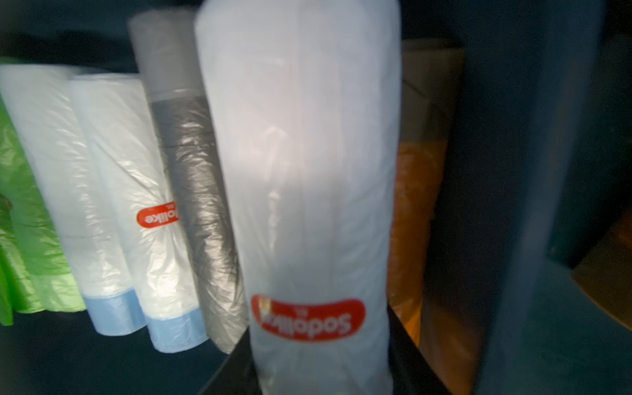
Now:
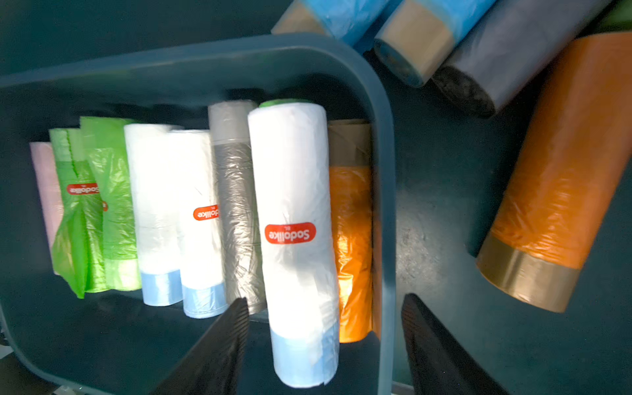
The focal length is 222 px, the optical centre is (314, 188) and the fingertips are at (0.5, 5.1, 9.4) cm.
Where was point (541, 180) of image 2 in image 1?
out of view
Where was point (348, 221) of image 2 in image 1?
[403, 236]
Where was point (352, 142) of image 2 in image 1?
[423, 92]
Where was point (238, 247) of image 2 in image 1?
[214, 270]
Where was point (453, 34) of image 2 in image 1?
out of view
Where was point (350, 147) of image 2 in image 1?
[417, 103]
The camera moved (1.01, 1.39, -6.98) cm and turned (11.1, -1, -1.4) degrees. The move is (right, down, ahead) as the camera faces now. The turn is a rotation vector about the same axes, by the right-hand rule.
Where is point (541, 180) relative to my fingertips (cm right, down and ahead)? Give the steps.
In image 1: out of view, so can't triangulate
Depth by eye ≈ 13.4 cm
Right of the camera = (x - centre x) × depth / focal length = (541 - 314) × 13.4 / 222 = 13.7 cm
Down from the camera = (y - centre y) × depth / focal length = (180 - 188) × 13.4 / 222 = -0.5 cm
From the fingertips = (right, down, depth) - fingertips = (13.7, -0.5, 13.4) - (0.5, 5.1, 9.4) = (13.2, -5.6, 4.0) cm
Between the fingers? no
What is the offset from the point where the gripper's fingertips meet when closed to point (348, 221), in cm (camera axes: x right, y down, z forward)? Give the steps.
In image 1: (403, 236)
Lens distortion: small
Corrected for the turn = (403, 236) rotated by (-11.1, 1, 1.4) degrees = (412, 287)
Parallax in y = 287 - 221 = 66 px
Pixels from centre = 287 - 188 = 99 px
Depth = (focal length × move down - pixels from centre × move ahead) / parallax = (222 × 1.39 - 99 × (-6.98)) / 66 = (308.58 - (-691.02)) / 66 = 999.6 / 66 = 15.1 cm
Right of the camera ≈ 2.3 cm
Down from the camera ≈ 2.1 cm
From the fingertips = (right, down, depth) - fingertips = (2.3, 2.1, 15.1) - (0.5, 5.1, 9.4) = (1.8, -3.0, 5.7) cm
Between the fingers? no
